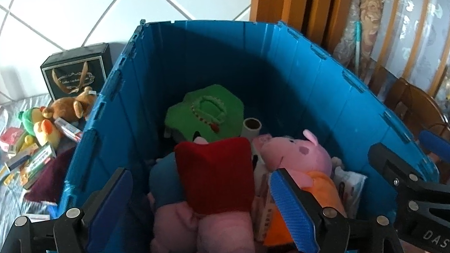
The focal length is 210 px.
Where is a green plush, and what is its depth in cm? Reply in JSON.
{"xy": [206, 113], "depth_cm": 50.3}
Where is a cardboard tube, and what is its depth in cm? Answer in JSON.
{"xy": [252, 125], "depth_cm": 50.4}
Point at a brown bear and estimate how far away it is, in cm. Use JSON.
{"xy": [73, 105], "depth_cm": 55.2}
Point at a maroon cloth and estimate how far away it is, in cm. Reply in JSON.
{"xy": [50, 180], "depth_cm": 37.8}
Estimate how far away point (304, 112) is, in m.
0.433
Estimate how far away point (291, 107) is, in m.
0.489
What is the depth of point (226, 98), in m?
0.563
